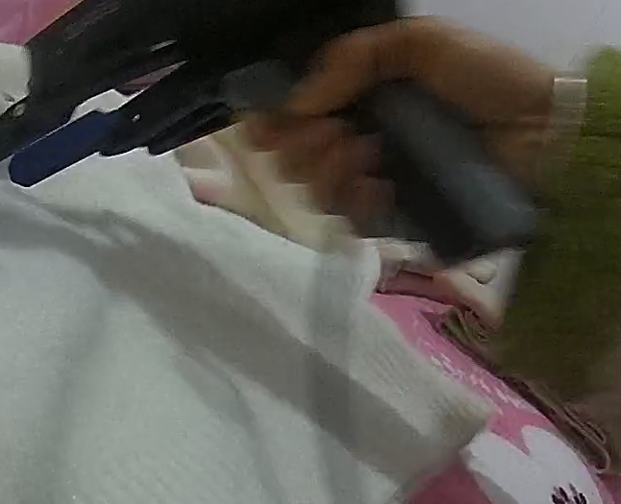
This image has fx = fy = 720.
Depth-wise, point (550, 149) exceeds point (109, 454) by 5 cm.
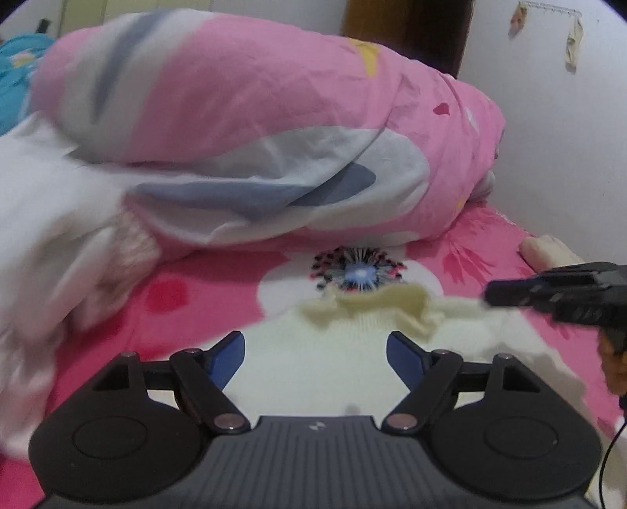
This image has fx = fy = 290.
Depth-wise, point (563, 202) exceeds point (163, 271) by 75 cm.
